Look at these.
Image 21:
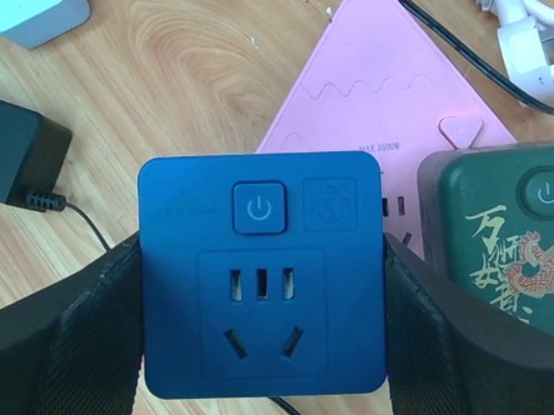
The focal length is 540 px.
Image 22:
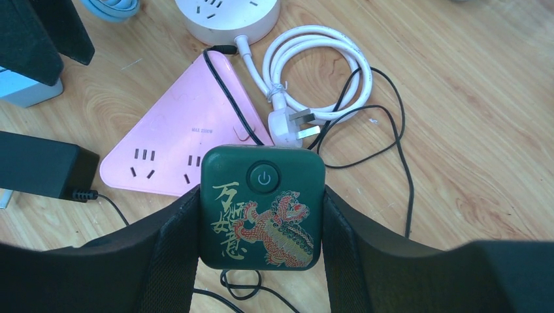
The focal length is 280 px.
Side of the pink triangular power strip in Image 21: right.
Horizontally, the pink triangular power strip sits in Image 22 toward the left.
